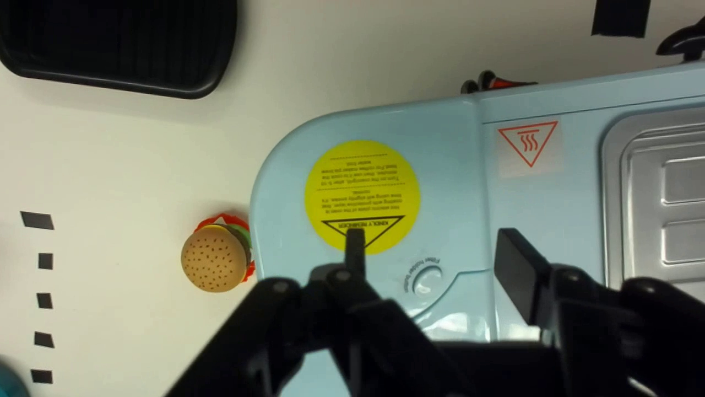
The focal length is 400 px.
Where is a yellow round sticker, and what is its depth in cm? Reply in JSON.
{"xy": [362, 187], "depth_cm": 22.5}
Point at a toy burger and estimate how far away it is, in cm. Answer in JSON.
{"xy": [215, 258], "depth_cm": 40.5}
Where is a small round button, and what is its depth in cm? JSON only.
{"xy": [428, 282], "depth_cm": 22.8}
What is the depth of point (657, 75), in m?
0.21
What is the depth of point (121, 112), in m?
0.45
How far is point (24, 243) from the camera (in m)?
0.48
